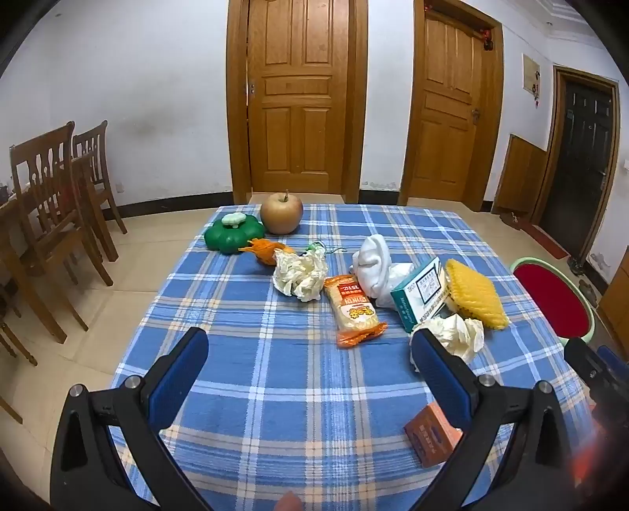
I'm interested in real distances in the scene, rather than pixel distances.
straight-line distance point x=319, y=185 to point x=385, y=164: 0.59 meters
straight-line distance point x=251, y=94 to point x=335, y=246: 1.86 meters
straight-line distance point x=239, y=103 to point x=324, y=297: 1.72 meters
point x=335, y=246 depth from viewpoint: 0.36 meters
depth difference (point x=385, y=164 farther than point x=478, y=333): 1.56 meters
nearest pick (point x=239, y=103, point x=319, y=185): point x=239, y=103
